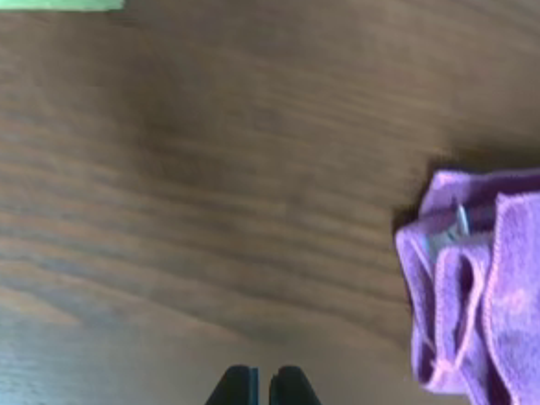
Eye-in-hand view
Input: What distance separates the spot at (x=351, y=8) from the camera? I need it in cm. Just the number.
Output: 32.5
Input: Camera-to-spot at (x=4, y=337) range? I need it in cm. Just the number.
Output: 26.0
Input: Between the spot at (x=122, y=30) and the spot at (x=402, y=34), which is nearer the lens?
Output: spot at (x=122, y=30)
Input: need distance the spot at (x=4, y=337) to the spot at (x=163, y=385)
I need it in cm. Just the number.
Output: 7.4
